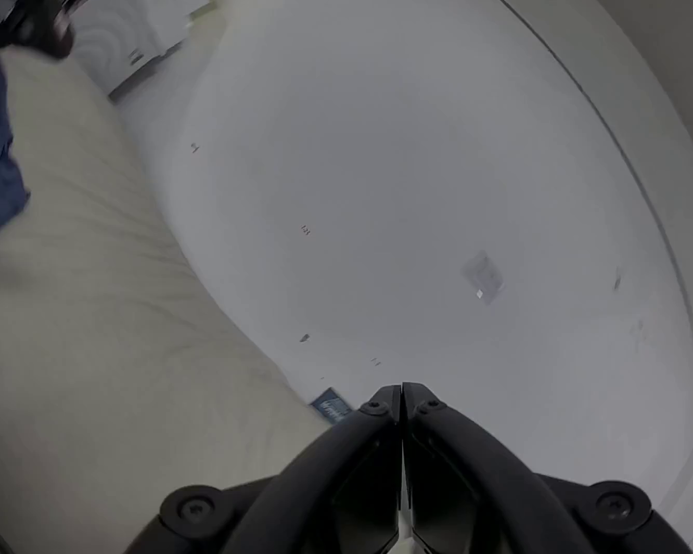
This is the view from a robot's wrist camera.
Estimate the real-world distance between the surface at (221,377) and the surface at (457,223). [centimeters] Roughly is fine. Roughly 113 centimeters.
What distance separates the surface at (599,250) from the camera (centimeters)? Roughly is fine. It's 135 centimeters away.
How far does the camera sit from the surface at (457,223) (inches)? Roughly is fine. The camera is 50 inches from the surface at (457,223).
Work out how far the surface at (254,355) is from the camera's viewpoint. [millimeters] About 1067 millimeters.
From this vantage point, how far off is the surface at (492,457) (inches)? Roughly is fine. Depth: 2 inches.
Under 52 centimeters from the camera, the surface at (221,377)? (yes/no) No
